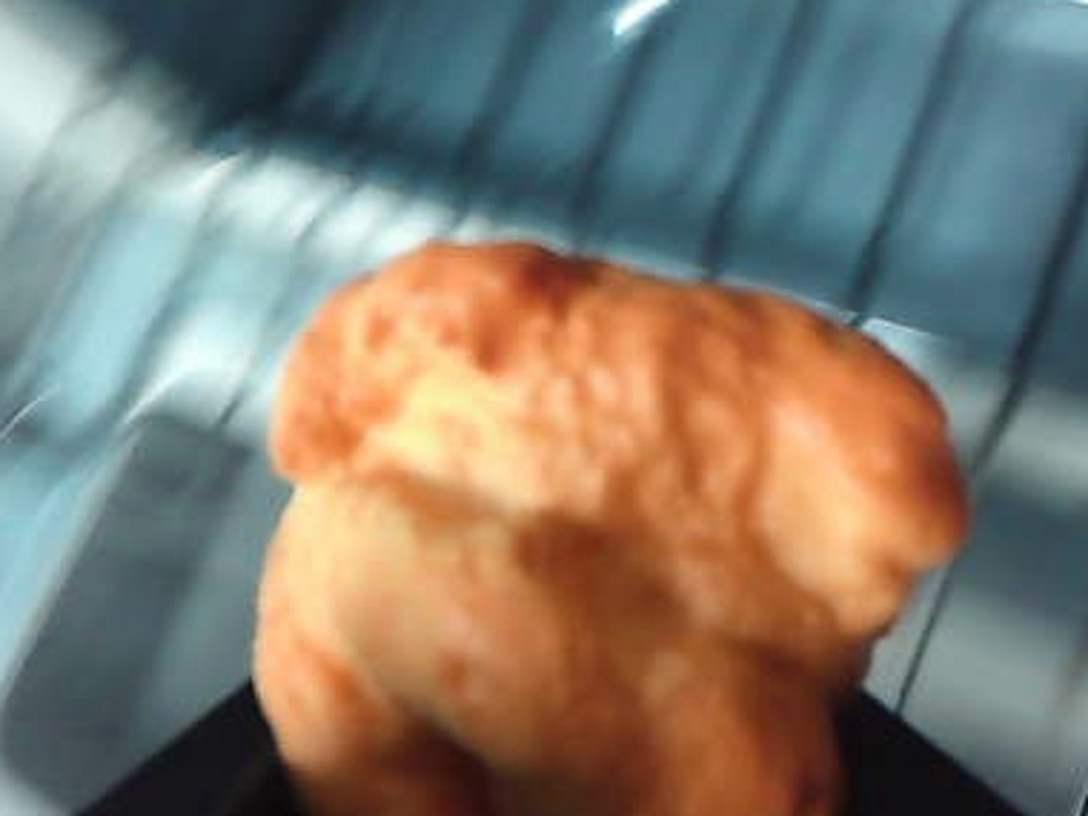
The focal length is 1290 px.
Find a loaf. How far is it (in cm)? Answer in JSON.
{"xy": [605, 554], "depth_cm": 9.1}
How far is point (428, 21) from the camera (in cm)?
31.0
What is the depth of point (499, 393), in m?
0.10
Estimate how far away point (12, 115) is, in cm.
26.0
